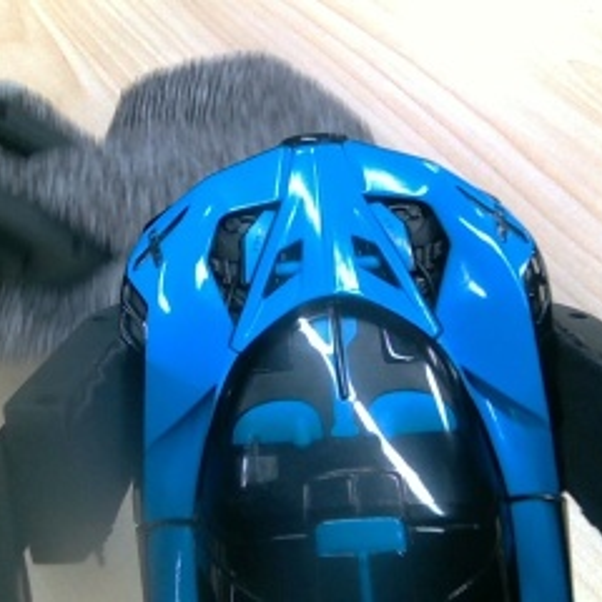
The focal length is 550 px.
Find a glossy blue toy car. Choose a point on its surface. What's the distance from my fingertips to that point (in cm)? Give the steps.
Where the fingertips would meet: at (325, 332), depth ≈ 11.2 cm
Glossy blue toy car: at (337, 294), depth ≈ 7.1 cm
Forward = object depth − fingertip depth = 7.1 − 11.2 = -4.1 cm
Right of the fingertips ≈ -0.2 cm
Down from the fingertips ≈ -0.7 cm
Distance = √(forward² + right² + down²) = √((-4.1)² + (-0.2)² + (-0.7)²) = 4.2 cm
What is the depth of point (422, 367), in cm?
6.9
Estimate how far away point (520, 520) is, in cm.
6.6
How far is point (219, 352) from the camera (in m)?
0.071
